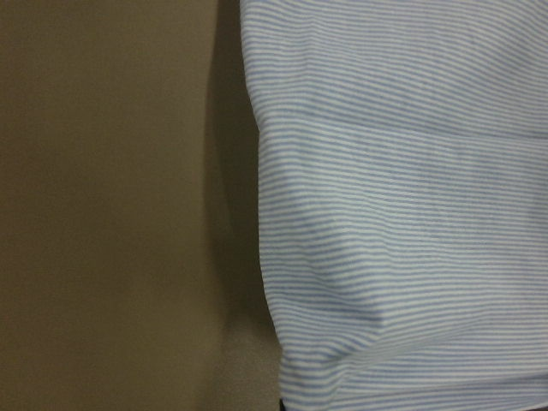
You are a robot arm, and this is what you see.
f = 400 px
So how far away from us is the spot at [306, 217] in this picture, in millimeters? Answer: Maybe 163 millimeters.
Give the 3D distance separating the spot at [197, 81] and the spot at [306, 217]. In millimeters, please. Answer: About 81 millimeters.
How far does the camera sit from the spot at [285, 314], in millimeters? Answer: I'd estimate 172 millimeters.
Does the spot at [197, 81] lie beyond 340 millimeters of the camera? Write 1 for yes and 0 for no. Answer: 0
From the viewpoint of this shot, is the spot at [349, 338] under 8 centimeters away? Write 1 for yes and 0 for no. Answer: 0
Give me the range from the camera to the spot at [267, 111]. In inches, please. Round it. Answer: I'd estimate 7 inches.
